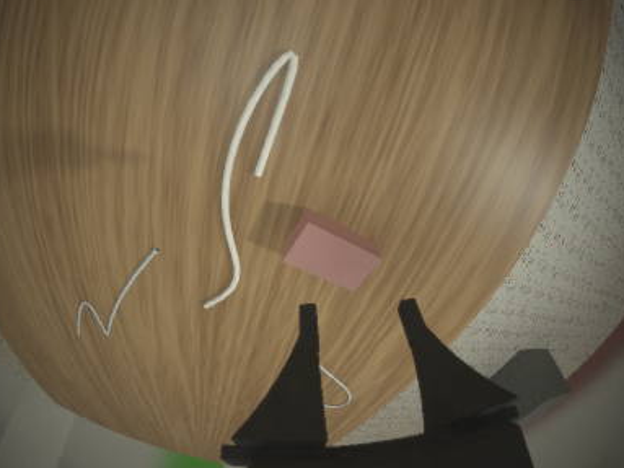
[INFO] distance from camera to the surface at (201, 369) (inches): 16.2
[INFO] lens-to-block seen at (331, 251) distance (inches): 10.1
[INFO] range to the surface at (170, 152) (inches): 9.0
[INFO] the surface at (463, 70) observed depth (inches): 7.8
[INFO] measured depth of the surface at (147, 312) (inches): 13.3
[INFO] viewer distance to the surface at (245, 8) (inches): 6.6
